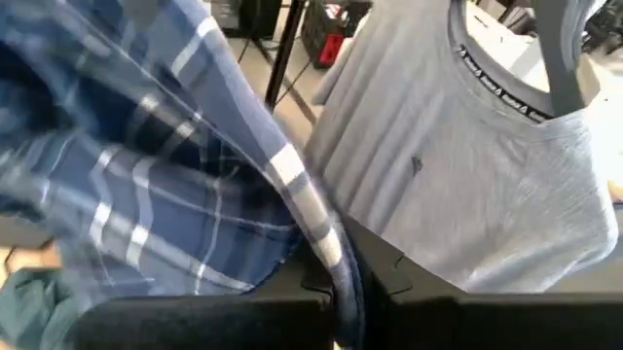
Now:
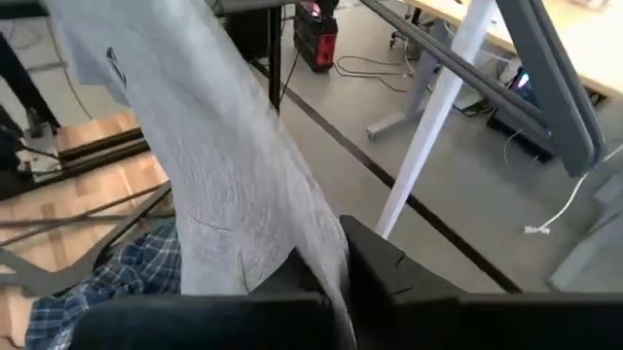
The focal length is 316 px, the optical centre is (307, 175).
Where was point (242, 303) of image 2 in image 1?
on the gripper
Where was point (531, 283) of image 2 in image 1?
hidden
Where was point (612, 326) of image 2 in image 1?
on the gripper
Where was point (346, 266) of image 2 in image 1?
on the gripper
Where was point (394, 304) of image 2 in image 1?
on the gripper
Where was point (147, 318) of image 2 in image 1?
on the gripper
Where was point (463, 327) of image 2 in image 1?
on the gripper
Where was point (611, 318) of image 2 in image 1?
on the gripper
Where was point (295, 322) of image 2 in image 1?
on the gripper
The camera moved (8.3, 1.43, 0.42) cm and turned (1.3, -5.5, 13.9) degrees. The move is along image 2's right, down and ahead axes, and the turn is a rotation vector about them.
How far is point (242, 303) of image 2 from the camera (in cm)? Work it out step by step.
In image 1: it moves with the camera, so can't triangulate
Estimated depth: about 3.5 cm
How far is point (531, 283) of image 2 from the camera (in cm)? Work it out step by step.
In image 1: hidden, so can't triangulate
Estimated depth: about 145.5 cm
